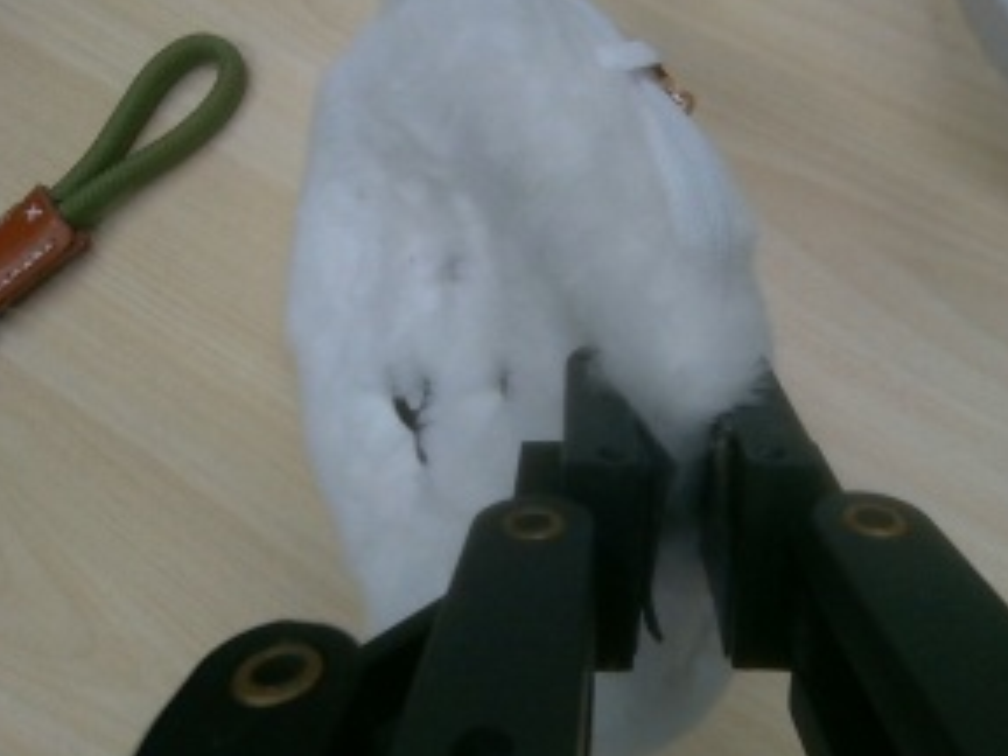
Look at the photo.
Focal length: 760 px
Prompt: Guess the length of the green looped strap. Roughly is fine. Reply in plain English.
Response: Around 3 inches long.

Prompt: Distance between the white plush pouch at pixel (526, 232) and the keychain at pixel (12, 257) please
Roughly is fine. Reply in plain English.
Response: ~7 inches

